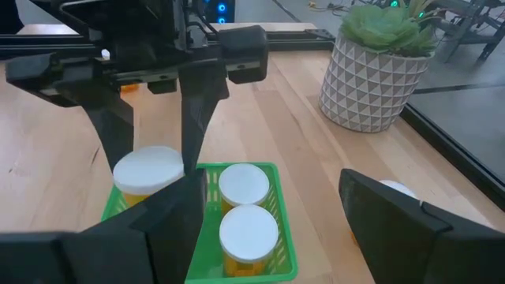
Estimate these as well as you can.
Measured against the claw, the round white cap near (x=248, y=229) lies left.
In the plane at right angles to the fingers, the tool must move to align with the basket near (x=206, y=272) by 5.1 centimeters to the left and 13.6 centimeters down.
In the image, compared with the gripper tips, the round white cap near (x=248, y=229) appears lower.
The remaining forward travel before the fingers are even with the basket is 7.9 centimeters.
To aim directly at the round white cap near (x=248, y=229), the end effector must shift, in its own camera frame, down.
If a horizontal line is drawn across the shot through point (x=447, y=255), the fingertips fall above it.
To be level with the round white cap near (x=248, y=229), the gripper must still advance 6.2 centimeters.
